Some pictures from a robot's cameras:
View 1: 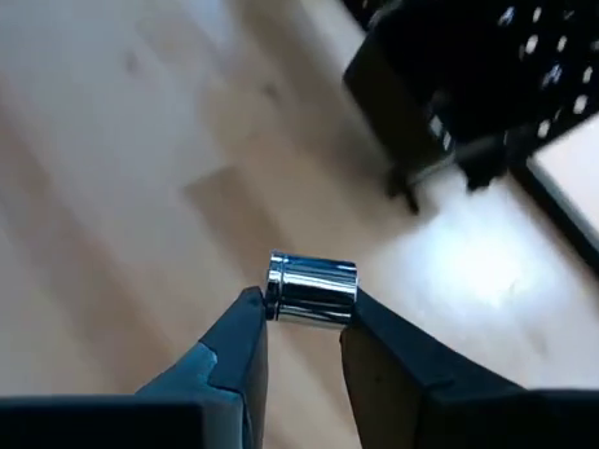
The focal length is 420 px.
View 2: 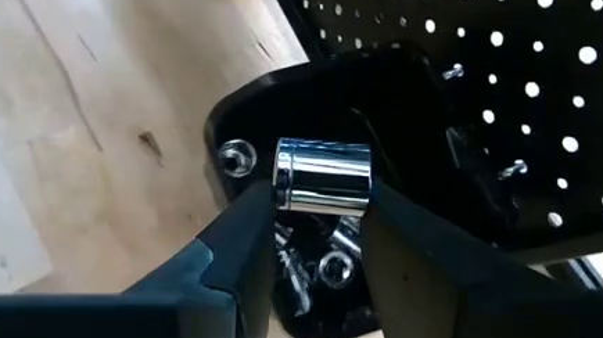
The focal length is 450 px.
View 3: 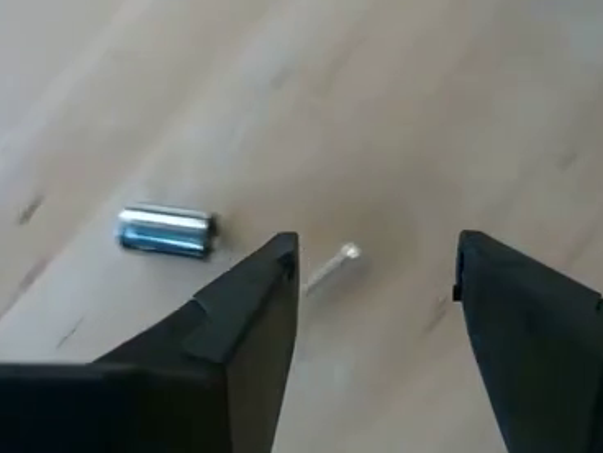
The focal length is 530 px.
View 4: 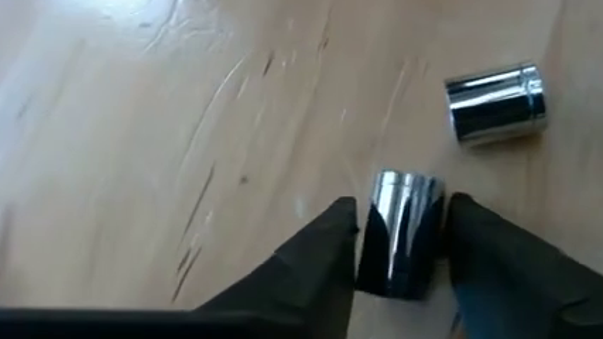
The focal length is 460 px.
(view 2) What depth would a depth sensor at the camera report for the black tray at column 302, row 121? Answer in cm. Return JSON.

{"result_cm": 20.5}

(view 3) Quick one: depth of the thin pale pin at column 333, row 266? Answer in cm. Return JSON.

{"result_cm": 16.8}

